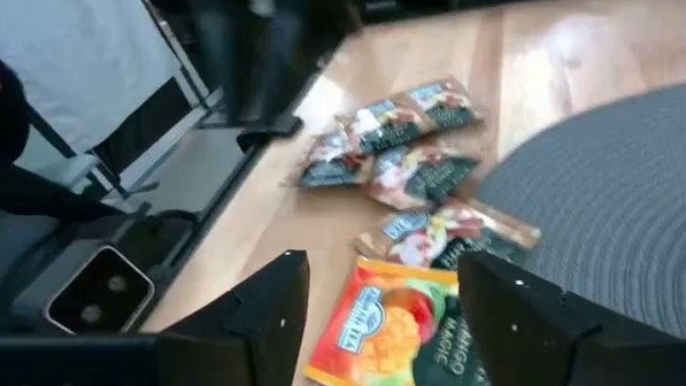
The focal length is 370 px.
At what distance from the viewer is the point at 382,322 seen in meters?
0.175

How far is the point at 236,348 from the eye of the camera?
0.178 ft

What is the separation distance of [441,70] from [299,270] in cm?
30.1

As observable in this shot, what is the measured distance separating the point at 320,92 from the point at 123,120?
79.26 inches

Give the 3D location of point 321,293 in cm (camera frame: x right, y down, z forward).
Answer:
(-1.2, 5.4, 19.9)

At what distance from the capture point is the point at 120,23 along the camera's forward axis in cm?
197.3

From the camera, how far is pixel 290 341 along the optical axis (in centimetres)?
8.3

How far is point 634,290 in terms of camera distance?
0.511ft

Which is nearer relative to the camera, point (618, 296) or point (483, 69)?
point (618, 296)

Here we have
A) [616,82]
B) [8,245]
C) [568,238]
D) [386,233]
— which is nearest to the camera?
[568,238]

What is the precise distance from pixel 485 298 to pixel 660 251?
13.5cm

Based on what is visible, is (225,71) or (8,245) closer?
(225,71)

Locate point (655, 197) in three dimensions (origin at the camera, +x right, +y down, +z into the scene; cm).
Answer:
(16.0, 0.2, 18.6)

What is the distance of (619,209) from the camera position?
0.186 meters

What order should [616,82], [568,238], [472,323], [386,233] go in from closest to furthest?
[472,323] < [568,238] < [386,233] < [616,82]

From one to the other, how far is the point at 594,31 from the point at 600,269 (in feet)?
0.841

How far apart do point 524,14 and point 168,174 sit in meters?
1.990

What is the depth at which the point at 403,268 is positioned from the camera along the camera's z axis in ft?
0.638

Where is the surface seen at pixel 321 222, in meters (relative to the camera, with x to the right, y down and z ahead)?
(-0.014, 0.019, 0.239)

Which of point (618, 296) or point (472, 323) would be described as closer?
point (472, 323)

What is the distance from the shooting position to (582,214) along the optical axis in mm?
190

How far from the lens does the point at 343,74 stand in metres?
0.393

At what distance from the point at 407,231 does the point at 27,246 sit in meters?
0.627
